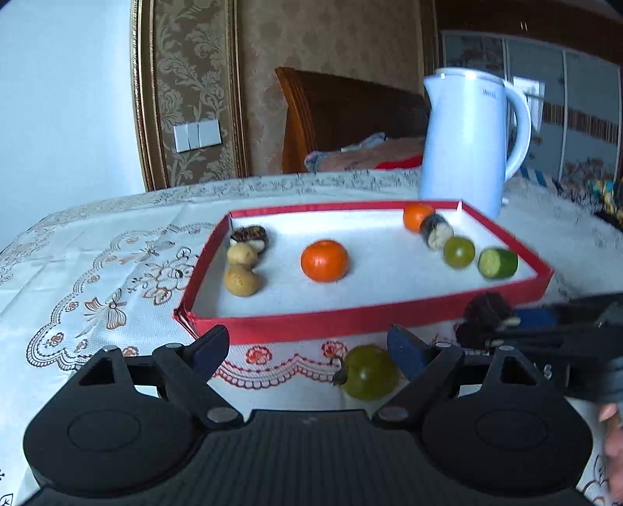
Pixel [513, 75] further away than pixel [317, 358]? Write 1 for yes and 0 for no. 1
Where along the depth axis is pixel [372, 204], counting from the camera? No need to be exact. Along the camera's viewing axis, pixel [372, 204] is 36 centimetres out.
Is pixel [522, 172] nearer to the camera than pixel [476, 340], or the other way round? In the depth comparison of pixel [476, 340] and pixel [522, 172], the closer one is pixel [476, 340].
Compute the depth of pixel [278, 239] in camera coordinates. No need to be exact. Pixel [278, 239] lies at roughly 34 centimetres from the camera.
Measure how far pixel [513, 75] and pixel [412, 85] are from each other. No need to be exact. The actual distance between pixel [513, 75] and pixel [412, 85] is close to 158 centimetres.
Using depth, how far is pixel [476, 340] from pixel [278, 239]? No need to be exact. Straight-line distance, pixel [476, 340] to pixel [278, 239]: 24 centimetres.
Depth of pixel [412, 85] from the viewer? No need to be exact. The image puts pixel [412, 85] at a depth of 215 centimetres.
